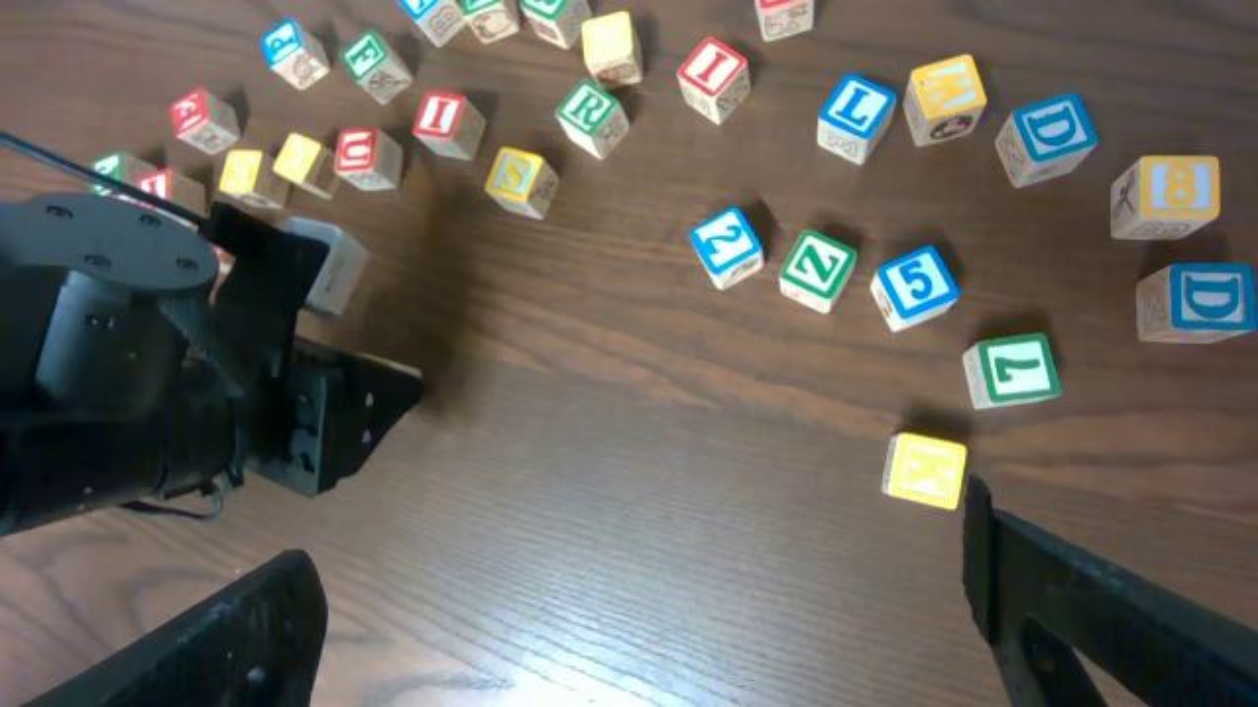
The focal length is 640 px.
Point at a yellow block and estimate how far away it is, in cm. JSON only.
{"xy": [950, 91], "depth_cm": 32.6}
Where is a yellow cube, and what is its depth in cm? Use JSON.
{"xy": [924, 472], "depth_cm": 29.8}
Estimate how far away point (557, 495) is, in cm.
37.3
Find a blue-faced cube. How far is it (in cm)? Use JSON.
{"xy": [914, 287], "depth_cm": 31.2}
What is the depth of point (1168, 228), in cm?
30.3
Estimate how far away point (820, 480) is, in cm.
33.7
